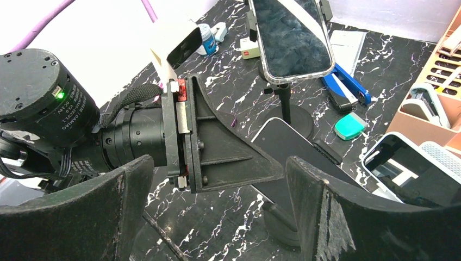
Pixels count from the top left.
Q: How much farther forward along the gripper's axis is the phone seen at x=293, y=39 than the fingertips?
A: 15.9cm
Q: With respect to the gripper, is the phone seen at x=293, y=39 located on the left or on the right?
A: Right
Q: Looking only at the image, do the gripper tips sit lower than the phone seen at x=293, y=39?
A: Yes
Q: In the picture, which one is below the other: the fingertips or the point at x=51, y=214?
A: The point at x=51, y=214
